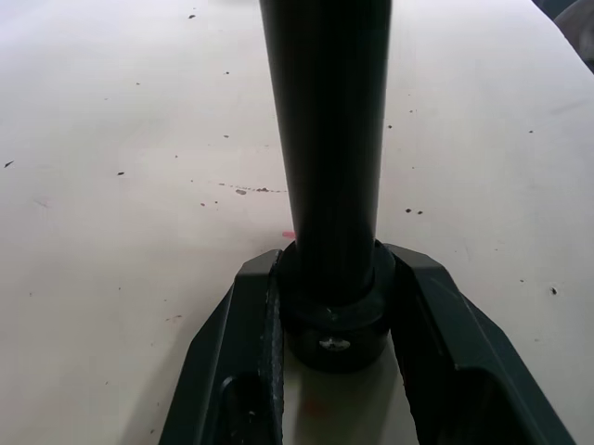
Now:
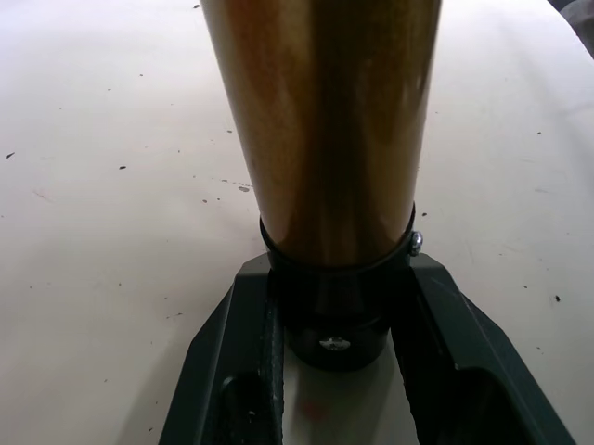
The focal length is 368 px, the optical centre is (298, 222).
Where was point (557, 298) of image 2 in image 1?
[553, 291]
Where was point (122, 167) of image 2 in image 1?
[120, 173]
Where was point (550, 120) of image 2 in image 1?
[542, 118]
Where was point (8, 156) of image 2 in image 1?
[7, 164]
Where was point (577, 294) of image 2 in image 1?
[573, 287]
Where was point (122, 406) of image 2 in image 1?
[124, 409]
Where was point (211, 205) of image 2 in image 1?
[208, 208]
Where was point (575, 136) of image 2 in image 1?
[567, 133]
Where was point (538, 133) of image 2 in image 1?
[530, 131]
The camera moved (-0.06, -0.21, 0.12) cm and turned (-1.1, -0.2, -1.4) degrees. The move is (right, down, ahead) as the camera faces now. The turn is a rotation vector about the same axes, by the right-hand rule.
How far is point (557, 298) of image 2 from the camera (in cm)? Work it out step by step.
Same point in image 1: (553, 291)
Lens distortion: small
Without the rotation = (553, 291) rotated by (1.1, 0.2, 1.4) degrees = (552, 290)
Parallax in y = 290 - 298 = -8 px, too small to triangulate
Estimated depth ≈ 11.0 cm
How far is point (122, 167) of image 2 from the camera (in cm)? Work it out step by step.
Same point in image 1: (120, 173)
Lens distortion: small
Without the rotation = (120, 173) rotated by (1.1, 0.2, 1.4) degrees = (122, 162)
Parallax in y = 162 - 167 = -5 px, too small to triangulate
Estimated depth ≈ 15.1 cm
